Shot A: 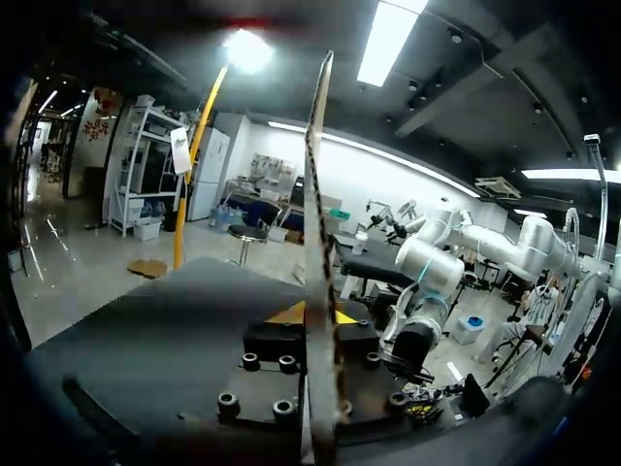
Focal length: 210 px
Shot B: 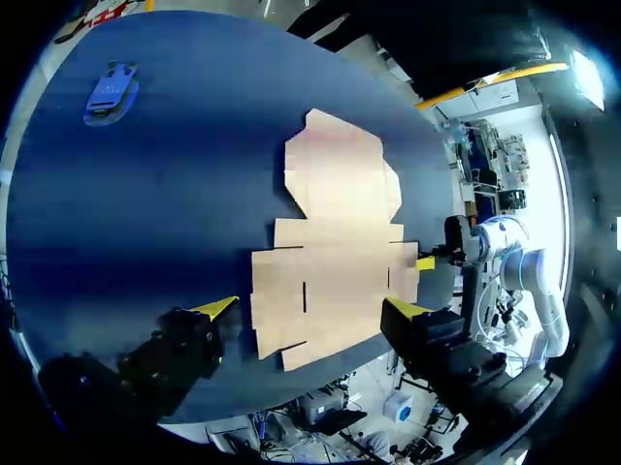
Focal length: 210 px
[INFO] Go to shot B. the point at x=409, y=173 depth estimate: 0.44 m
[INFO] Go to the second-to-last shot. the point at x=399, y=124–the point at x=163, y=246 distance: 4.76 m
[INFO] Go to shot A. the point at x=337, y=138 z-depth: 4.54 m
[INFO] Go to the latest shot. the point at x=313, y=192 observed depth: 0.29 m
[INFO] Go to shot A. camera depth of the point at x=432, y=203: 4.67 m
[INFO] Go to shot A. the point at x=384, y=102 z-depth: 3.32 m
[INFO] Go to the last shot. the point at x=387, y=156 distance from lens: 0.40 m
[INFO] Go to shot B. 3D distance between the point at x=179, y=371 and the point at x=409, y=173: 0.52 m
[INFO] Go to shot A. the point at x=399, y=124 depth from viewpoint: 3.67 m
